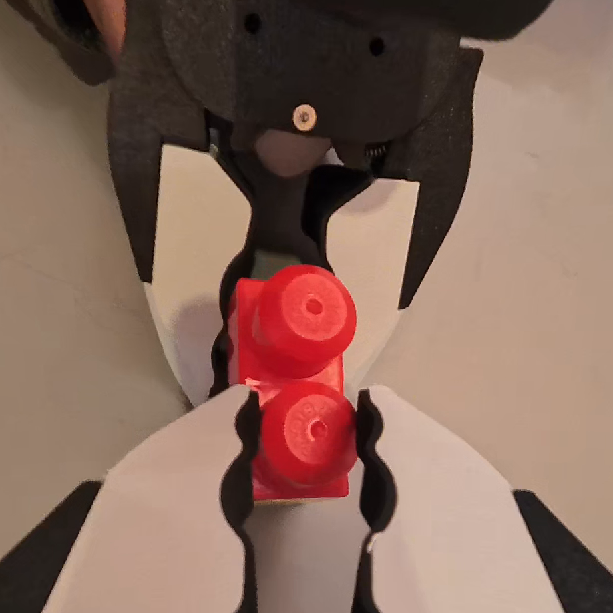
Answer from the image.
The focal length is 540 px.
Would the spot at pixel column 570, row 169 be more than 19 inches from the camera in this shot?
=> No.
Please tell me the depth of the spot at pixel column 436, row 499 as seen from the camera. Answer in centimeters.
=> Estimated at 8.6 centimeters.
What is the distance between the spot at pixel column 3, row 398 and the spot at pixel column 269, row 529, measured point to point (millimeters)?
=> It comes to 110 millimeters.
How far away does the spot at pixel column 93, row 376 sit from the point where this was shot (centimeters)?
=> Maybe 20.5 centimeters.
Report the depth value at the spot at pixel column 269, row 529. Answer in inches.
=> About 7.6 inches.
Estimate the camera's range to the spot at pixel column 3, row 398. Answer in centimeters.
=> Maybe 19.6 centimeters.
